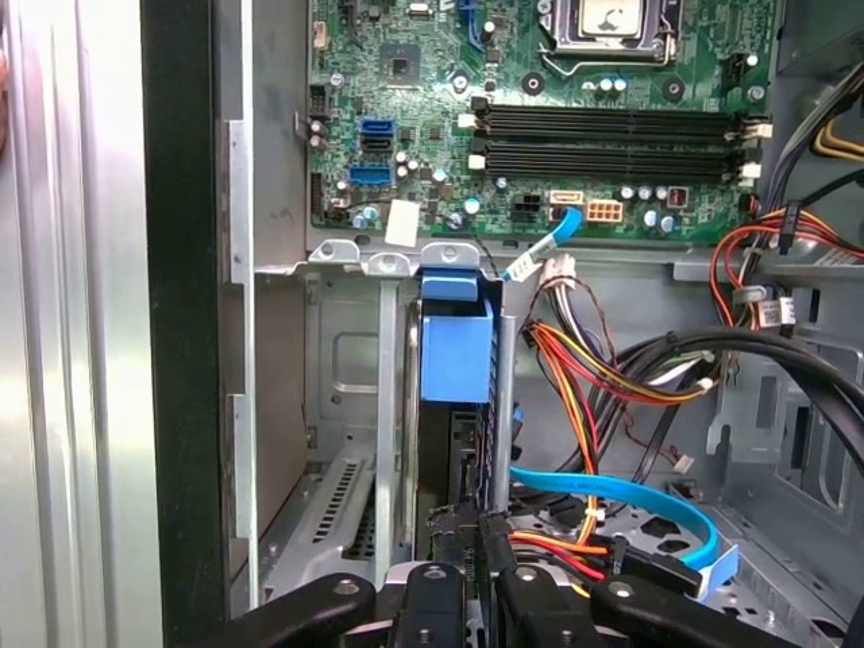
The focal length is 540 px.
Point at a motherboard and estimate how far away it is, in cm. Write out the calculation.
Location: (490, 114)
Edge pixels: (307, 122), (770, 122)
Size in the image = 770 − 307 = 463 px
Actual size ≈ 24.2 cm
Distance from the camera = focal length × actual size / size in the image = 540 × 24.2 / 463 = 28.2 cm
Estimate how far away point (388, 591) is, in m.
0.111
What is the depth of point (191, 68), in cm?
13.9
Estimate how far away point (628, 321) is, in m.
0.313
